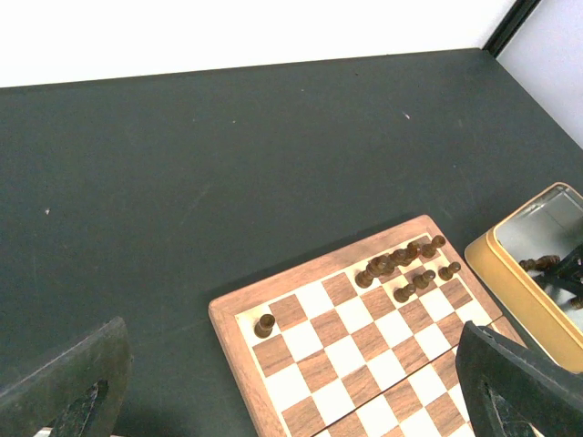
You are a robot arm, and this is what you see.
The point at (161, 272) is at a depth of 37 cm.
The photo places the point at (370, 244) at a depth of 41 cm.
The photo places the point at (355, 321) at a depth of 36 cm.
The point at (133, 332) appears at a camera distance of 33 cm.
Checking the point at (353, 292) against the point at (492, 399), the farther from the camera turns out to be the point at (353, 292).
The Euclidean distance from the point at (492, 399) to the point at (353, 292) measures 29 cm.
